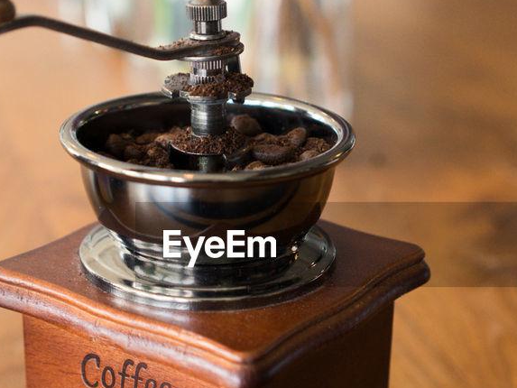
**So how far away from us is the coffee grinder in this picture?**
44.5cm

